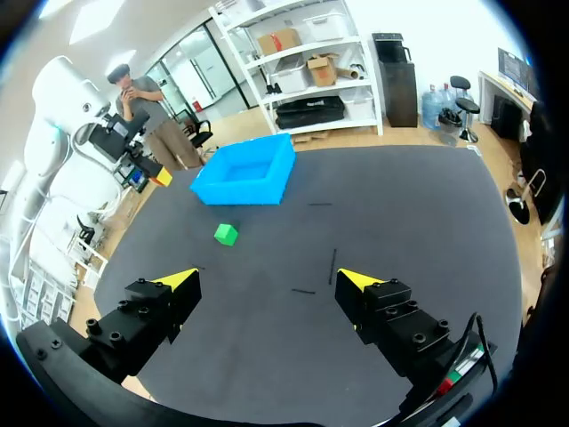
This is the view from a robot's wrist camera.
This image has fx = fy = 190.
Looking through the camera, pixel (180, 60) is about 2.74 metres away.
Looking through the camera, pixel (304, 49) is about 1.13 metres away.
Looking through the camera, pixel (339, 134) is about 1.72 metres away.
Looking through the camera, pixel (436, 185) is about 0.26 metres away.
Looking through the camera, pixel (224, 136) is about 2.77 metres away.
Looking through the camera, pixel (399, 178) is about 0.31 metres away.
